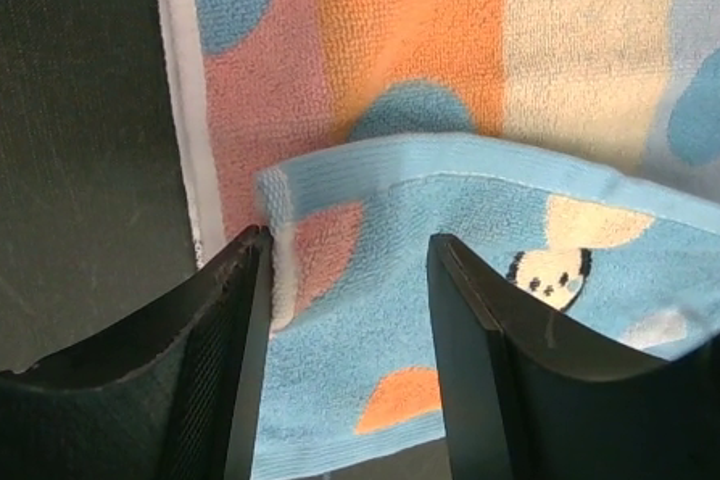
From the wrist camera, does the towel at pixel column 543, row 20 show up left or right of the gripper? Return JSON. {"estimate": "right"}
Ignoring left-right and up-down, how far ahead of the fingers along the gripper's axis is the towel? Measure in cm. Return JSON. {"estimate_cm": 7.3}
